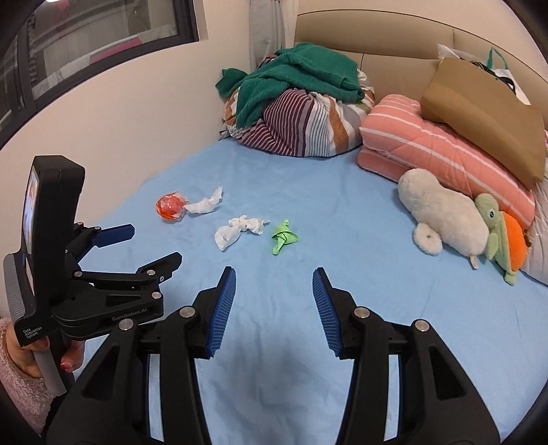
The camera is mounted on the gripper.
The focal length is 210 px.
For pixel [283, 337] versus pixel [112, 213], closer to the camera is pixel [283, 337].
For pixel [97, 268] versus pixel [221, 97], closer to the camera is pixel [97, 268].
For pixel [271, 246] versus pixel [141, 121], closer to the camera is pixel [271, 246].
